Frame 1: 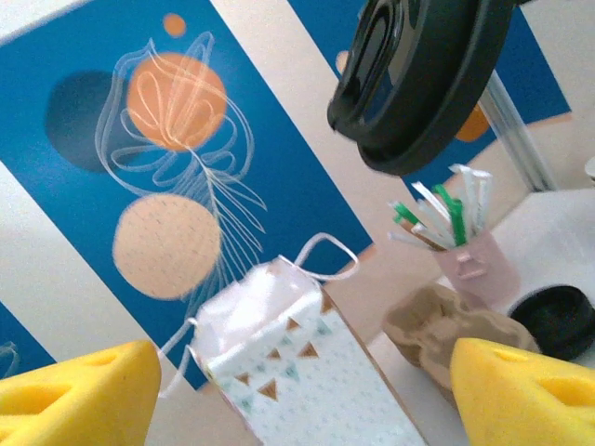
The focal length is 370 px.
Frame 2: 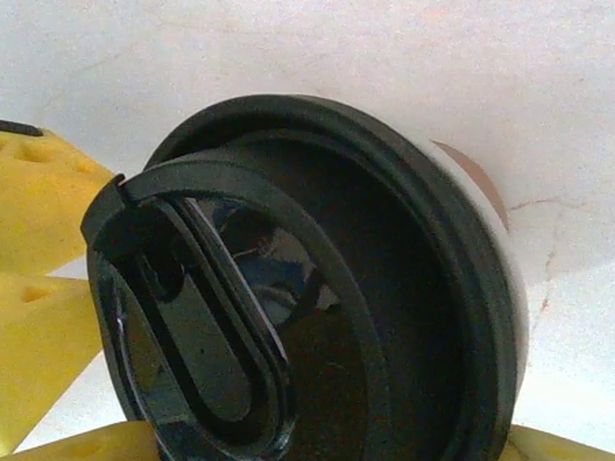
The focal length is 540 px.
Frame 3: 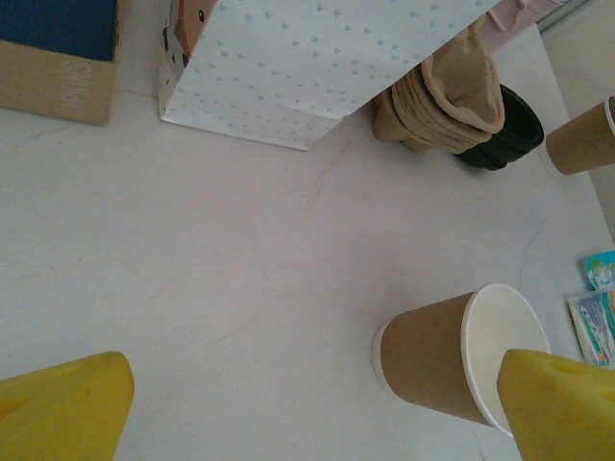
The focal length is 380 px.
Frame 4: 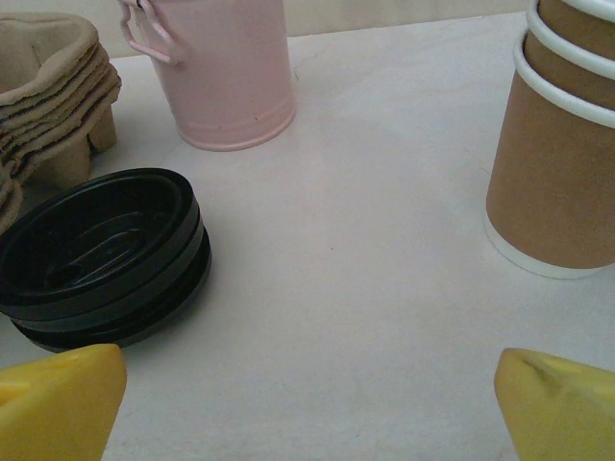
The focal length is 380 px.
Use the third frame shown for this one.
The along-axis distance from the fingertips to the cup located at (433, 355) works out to 102 mm.
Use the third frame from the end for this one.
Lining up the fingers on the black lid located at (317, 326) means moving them 1 mm left and 25 mm up.
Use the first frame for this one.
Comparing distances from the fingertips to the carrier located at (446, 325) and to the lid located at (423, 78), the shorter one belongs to the lid.
